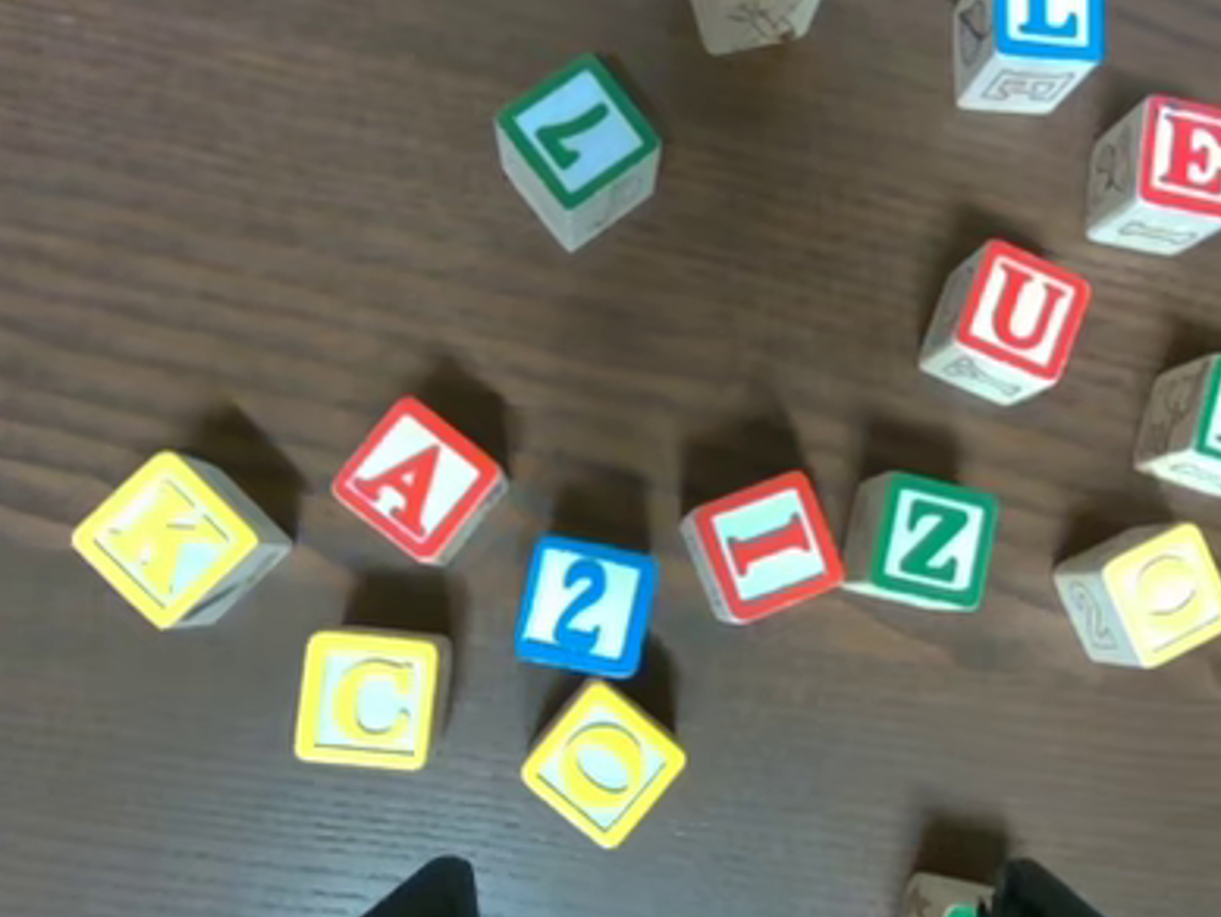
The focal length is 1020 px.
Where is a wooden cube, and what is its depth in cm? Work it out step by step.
Location: (1144, 598)
Edges: (1078, 629), (1215, 566)
Span in pixels = √((1215 - 1078)² + (629 - 566)²) = 151 px
Physical span ≈ 3.9 cm
Depth = focal length × physical span / span in pixels = 1020 × 3.9 / 151 = 26.3 cm
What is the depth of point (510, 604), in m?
0.270
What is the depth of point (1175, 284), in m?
0.301
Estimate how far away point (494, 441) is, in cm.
27.1
